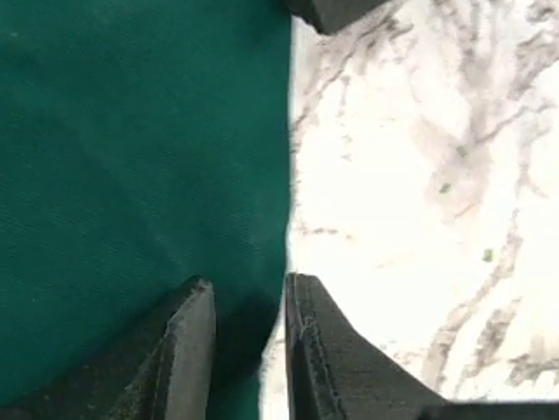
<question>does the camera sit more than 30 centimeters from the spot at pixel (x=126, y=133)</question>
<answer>No.</answer>
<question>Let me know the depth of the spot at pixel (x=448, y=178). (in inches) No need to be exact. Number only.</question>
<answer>11</answer>
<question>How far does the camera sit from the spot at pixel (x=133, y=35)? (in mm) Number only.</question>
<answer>156</answer>
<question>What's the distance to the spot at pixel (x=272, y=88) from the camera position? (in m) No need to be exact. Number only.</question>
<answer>0.17</answer>
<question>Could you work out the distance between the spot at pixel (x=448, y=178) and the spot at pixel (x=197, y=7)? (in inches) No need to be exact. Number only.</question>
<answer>6</answer>
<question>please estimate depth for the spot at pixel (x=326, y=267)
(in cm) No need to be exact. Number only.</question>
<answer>26</answer>
